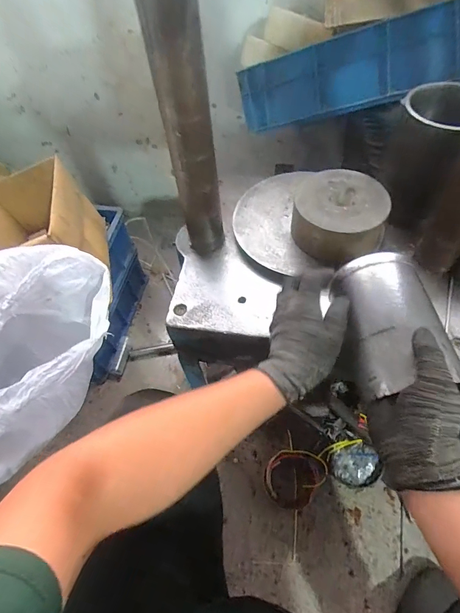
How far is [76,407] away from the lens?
57.0 cm

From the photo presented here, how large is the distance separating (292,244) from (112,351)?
621 millimetres

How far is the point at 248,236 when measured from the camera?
606mm

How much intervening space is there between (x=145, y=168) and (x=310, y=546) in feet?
4.037

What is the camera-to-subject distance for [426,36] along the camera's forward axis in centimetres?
56.0

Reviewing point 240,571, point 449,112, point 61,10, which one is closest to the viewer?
point 449,112

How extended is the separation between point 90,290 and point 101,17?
0.817 meters

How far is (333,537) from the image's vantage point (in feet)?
2.418

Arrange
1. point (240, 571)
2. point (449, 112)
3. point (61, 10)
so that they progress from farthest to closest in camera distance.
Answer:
point (61, 10)
point (240, 571)
point (449, 112)

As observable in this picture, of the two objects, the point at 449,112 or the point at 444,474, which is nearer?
the point at 444,474

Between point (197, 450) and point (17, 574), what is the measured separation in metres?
0.165

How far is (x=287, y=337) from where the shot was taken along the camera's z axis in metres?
0.417

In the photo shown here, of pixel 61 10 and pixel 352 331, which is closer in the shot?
pixel 352 331

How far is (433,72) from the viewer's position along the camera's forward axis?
1.909 feet

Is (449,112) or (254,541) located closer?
(449,112)

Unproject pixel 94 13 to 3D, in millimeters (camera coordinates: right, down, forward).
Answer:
(-354, -763, 890)

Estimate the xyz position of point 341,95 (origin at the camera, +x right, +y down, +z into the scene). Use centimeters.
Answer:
(21.1, -39.8, 64.7)

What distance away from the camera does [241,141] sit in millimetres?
1092

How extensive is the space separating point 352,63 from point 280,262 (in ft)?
1.280

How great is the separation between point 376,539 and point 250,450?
0.317 m

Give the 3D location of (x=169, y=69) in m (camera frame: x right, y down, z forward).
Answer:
(-0.068, -0.266, 0.383)

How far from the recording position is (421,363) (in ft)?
1.123

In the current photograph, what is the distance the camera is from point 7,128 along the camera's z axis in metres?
1.164
